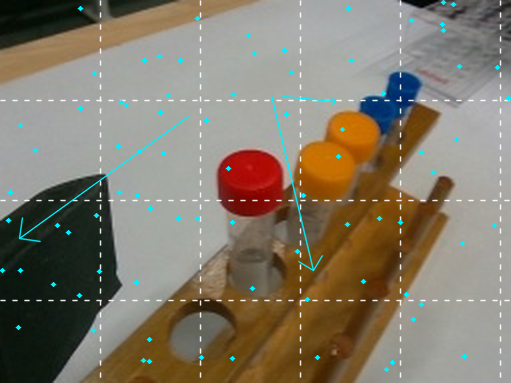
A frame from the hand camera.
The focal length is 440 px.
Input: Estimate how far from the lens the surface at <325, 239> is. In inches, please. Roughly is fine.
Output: 7in
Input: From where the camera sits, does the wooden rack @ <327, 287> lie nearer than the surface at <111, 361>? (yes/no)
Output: No
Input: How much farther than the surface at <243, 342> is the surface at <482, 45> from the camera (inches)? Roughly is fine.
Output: 10in
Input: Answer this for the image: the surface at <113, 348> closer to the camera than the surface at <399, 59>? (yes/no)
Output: Yes
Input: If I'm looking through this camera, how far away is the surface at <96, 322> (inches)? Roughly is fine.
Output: 9in
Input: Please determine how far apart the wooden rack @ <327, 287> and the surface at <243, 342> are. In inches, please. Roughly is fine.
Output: 4in
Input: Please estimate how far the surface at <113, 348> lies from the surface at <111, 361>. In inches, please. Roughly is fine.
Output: 4in
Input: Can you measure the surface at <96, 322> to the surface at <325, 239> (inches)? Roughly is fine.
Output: 5in
